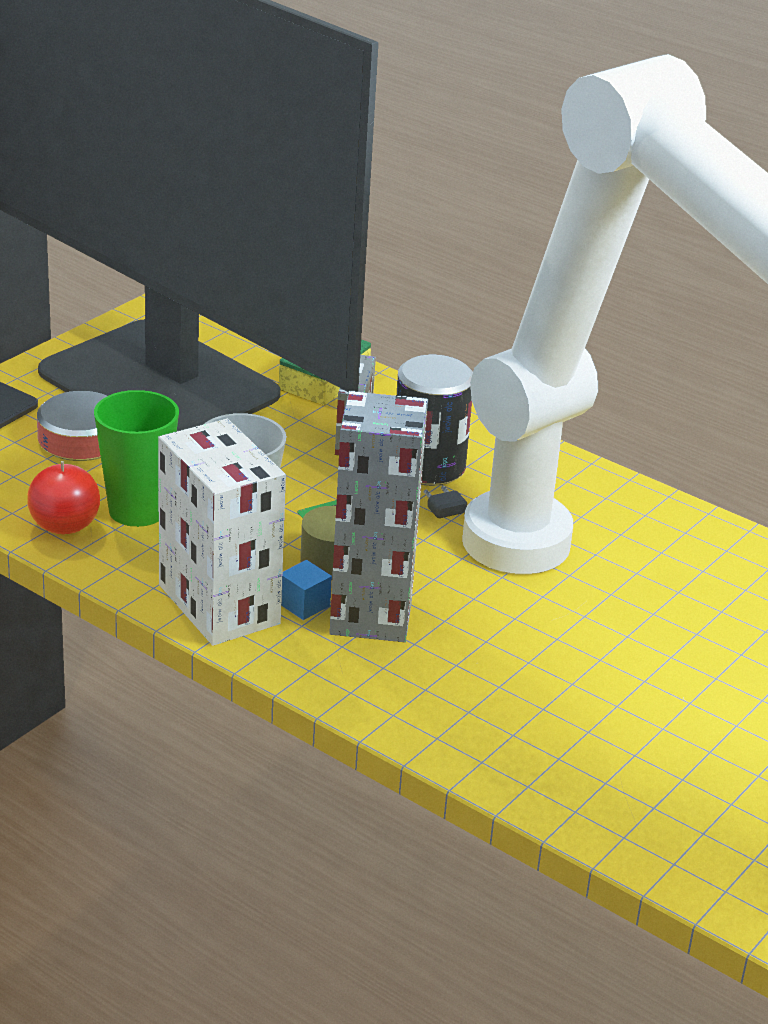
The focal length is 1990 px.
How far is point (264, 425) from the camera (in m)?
1.87
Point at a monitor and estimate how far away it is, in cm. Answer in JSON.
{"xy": [196, 183], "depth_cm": 191.0}
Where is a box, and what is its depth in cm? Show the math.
Position in the image: (221, 530)
Edge pixels: (221, 420), (223, 641)
Size in the image = √((223 - 221)² + (641 - 420)²) = 221 px
Physical size ≈ 19.1 cm
Depth = focal length · physical size / size in the image = 1990 · 19.1 / 221 = 172.0 cm
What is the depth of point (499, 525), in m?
1.83
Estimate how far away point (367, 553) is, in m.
1.69
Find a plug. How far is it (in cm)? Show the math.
Position in the image: (446, 503)
Edge pixels: (427, 505), (462, 497)
Size in the image = √((462 - 427)² + (505 - 497)²) = 36 px
Physical size ≈ 3.4 cm
Depth = focal length · physical size / size in the image = 1990 · 3.4 / 36 = 187.9 cm
